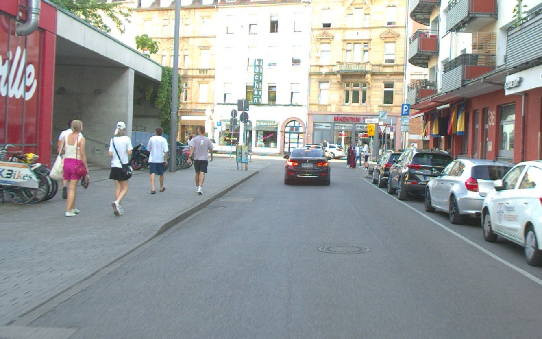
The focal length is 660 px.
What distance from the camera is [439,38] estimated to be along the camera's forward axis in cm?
3766

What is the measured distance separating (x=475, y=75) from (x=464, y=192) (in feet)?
46.1

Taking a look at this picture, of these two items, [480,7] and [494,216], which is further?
[480,7]

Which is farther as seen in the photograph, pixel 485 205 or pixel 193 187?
pixel 193 187

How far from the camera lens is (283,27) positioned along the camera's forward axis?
72256 millimetres

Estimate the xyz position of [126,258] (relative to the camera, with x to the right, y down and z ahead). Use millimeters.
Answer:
(-2010, 1183, 9422)

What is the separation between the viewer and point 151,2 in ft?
263

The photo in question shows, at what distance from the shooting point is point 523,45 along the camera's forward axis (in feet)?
62.4

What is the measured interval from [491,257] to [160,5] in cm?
7546

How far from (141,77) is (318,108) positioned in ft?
130

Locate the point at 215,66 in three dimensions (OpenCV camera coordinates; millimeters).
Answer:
(-6410, -11362, 76307)

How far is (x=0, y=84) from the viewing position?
1686 centimetres

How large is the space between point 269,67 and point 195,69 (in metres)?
9.65

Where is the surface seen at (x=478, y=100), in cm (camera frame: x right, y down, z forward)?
(950, -299, 2939)

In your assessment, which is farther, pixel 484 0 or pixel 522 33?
pixel 484 0

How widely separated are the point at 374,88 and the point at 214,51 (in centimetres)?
1994

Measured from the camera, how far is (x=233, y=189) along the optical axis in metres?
23.1

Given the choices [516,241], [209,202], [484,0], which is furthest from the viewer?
[484,0]

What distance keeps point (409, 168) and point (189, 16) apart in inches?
2422

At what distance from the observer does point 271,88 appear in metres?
73.7

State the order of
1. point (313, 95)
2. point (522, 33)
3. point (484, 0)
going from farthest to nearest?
point (313, 95)
point (484, 0)
point (522, 33)

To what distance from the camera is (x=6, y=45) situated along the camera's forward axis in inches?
673

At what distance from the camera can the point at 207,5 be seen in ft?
252
